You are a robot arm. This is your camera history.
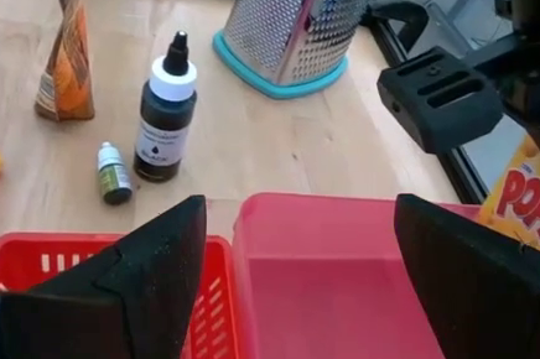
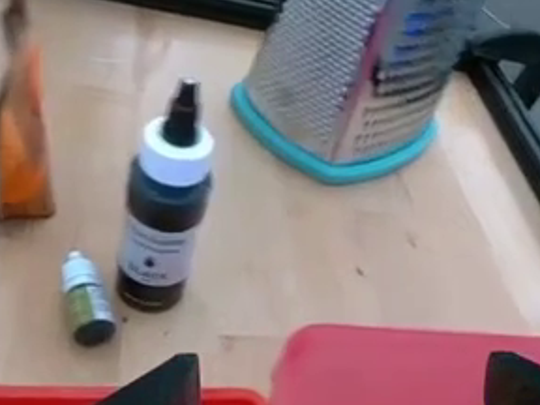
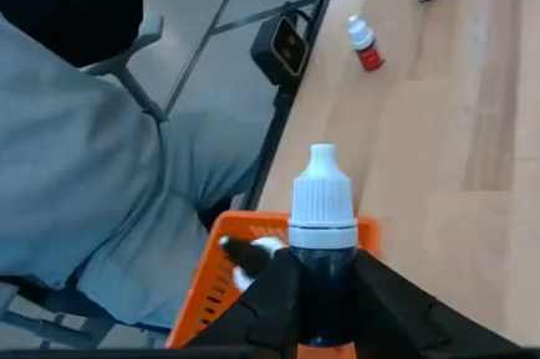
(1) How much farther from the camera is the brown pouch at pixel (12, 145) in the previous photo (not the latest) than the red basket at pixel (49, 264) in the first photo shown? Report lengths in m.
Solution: 0.066 m
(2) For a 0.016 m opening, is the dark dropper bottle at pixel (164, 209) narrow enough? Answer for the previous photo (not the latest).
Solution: no
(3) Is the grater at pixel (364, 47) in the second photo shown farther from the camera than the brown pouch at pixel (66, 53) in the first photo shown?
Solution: yes
